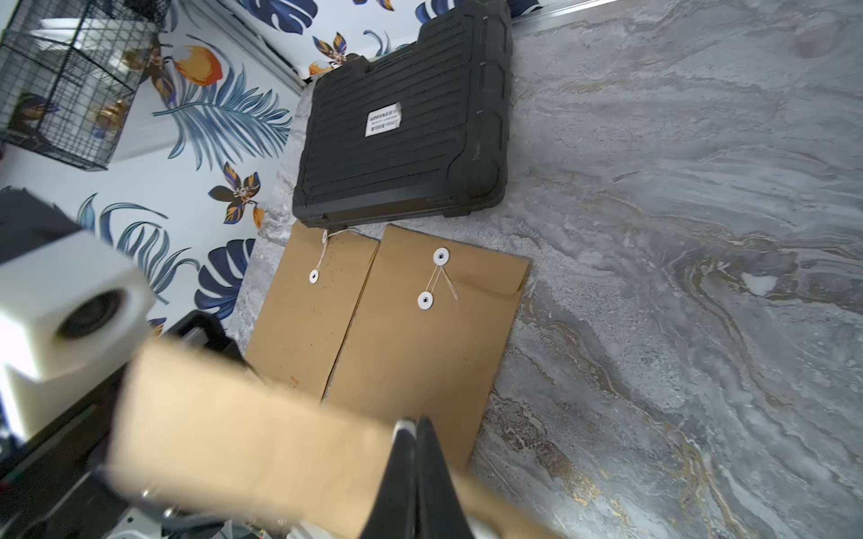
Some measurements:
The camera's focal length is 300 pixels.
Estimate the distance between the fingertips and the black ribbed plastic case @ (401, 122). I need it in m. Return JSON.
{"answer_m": 0.418}
